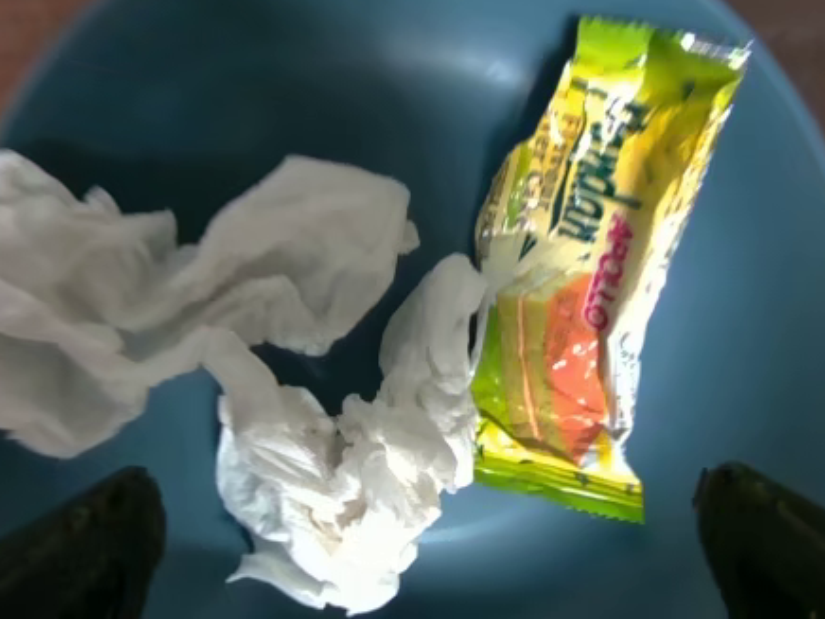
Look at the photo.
(1) Estimate the straight-line distance from the gripper tips to the yellow-green wrapper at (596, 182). (Unit: cm) Number only.
Solution: 10.7
